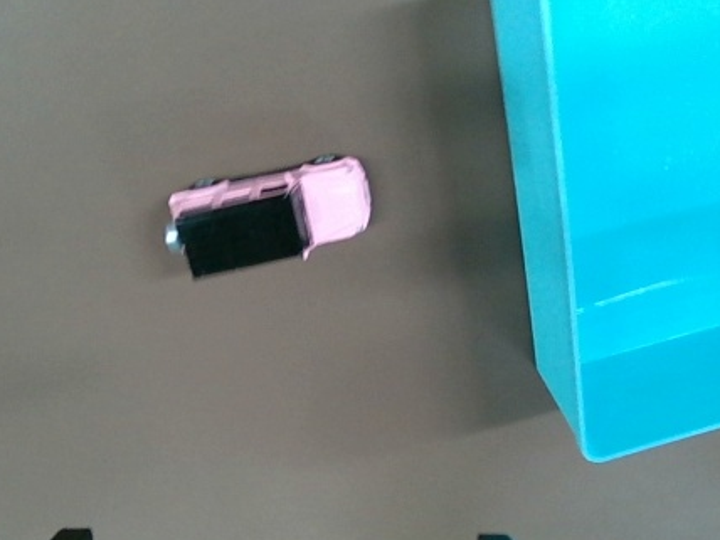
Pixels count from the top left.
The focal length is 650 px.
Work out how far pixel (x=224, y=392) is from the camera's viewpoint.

48.8 cm

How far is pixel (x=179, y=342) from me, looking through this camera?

46.8 cm

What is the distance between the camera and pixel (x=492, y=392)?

52.6 cm

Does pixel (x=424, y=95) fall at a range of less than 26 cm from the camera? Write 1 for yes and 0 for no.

0

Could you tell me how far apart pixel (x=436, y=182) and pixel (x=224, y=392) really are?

22.1 cm

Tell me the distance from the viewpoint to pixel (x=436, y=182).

45.5 cm

